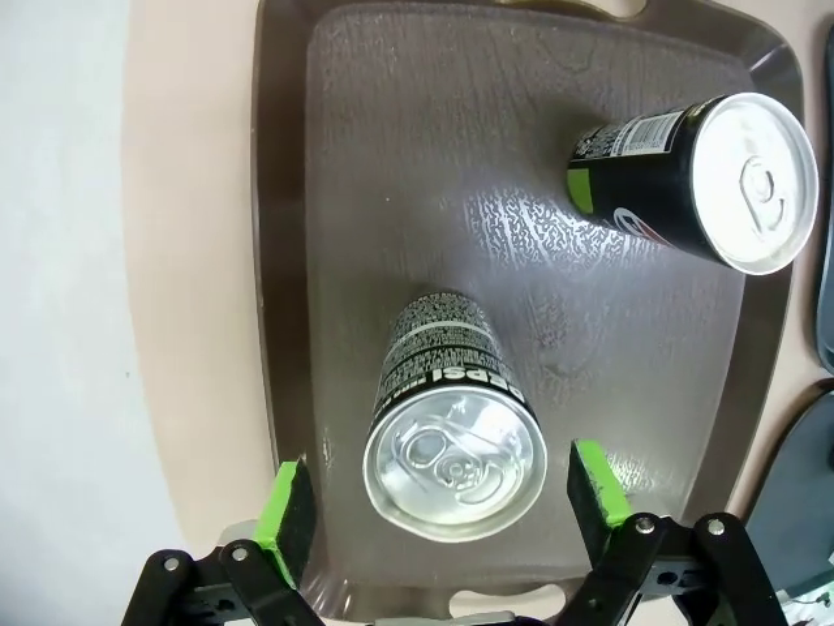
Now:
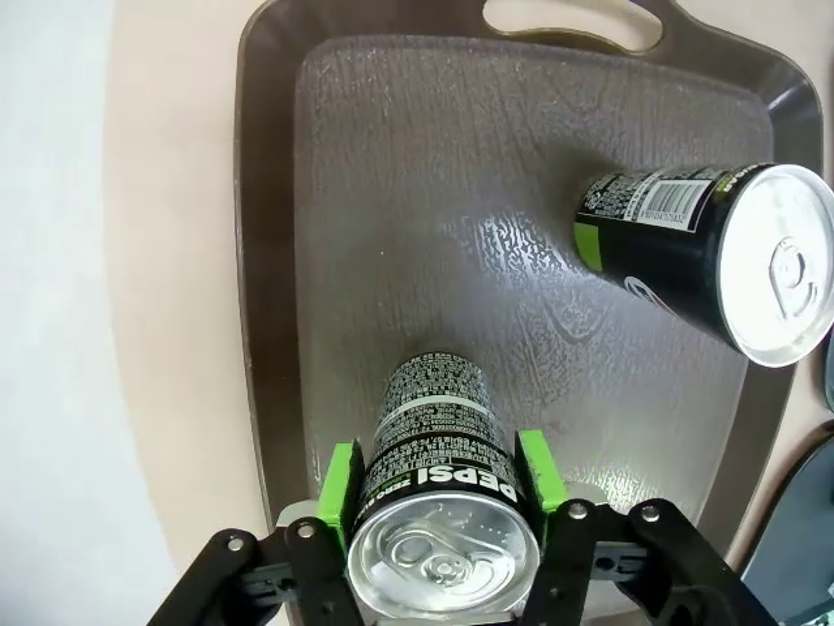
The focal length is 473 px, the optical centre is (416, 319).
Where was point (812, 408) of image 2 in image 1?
[805, 366]
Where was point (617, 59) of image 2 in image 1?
[604, 25]
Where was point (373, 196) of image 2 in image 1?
[379, 147]
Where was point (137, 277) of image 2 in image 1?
[153, 229]
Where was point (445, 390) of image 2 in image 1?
[452, 318]
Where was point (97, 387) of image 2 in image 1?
[109, 342]
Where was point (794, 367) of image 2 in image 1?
[783, 315]
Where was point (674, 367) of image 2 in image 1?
[667, 313]
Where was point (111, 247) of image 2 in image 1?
[128, 202]
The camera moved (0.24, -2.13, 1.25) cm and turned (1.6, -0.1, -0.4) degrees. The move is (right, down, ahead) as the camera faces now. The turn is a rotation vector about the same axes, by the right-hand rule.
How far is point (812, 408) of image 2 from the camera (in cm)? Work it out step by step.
Same point in image 1: (805, 366)
Lens distortion: too large to triangulate
Depth by eye ≈ 23.7 cm
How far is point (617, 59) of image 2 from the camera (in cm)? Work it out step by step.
Same point in image 1: (604, 25)
Lens distortion: too large to triangulate
Depth by eye ≈ 18.2 cm
